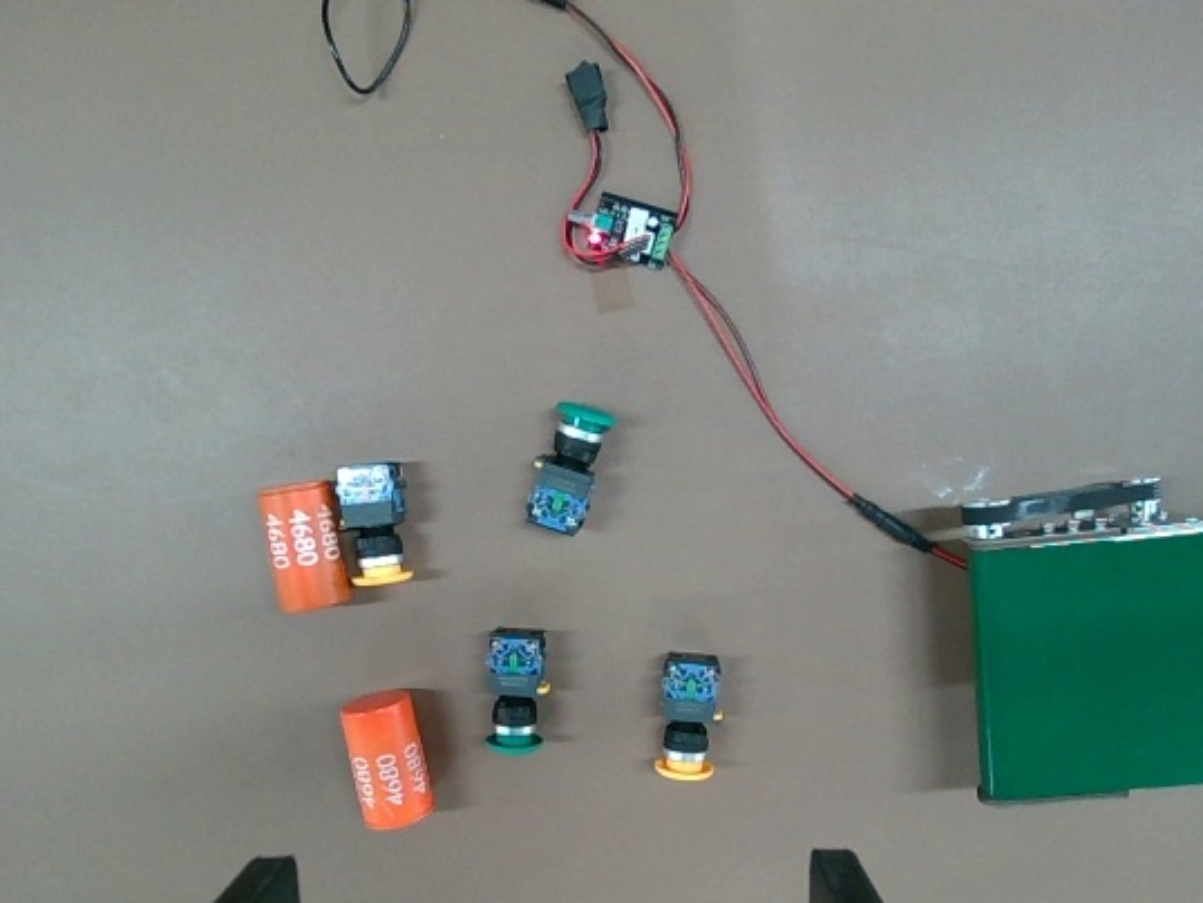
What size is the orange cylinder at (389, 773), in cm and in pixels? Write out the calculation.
Actual size: about 8.5 cm
Edges: (372, 696), (401, 825)
Apparent size = sqrt((401 - 372)^2 + (825 - 696)^2) = 132 px
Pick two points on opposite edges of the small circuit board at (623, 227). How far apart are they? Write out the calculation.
Actual size: about 4.9 cm
Edges: (593, 217), (669, 243)
Apparent size = sqrt((669 - 593)^2 + (243 - 217)^2) = 80 px
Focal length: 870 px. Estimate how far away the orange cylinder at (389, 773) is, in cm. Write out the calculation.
Distance from the camera = focal length * actual size / apparent size = 870 * 8.5 / 132 = 56.0 cm
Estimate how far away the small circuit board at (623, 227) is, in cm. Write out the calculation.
Distance from the camera = focal length * actual size / apparent size = 870 * 4.9 / 80 = 53.3 cm
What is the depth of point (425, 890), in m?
0.611
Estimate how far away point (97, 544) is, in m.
0.587
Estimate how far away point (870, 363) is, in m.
0.540
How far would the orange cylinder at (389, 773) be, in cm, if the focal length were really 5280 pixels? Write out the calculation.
Distance from the camera = focal length * actual size / apparent size = 5280 * 8.5 / 132 = 340.0 cm
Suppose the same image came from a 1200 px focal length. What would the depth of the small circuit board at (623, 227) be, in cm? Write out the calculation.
Distance from the camera = focal length * actual size / apparent size = 1200 * 4.9 / 80 = 73.5 cm
